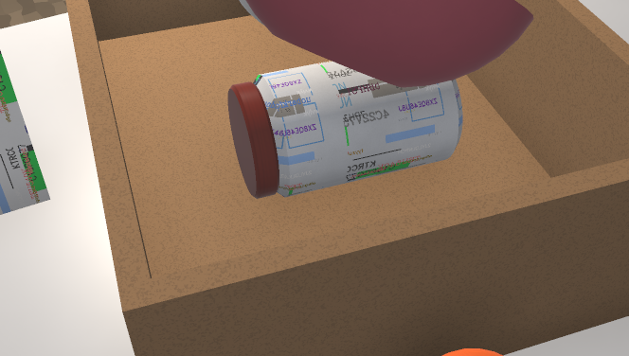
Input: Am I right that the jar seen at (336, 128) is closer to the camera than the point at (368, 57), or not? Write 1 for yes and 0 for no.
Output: 0
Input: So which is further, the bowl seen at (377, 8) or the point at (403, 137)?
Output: point at (403, 137)
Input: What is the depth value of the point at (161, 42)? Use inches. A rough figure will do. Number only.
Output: 25
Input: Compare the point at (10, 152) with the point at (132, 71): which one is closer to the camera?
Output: point at (10, 152)
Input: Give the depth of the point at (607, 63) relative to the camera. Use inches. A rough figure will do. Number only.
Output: 17
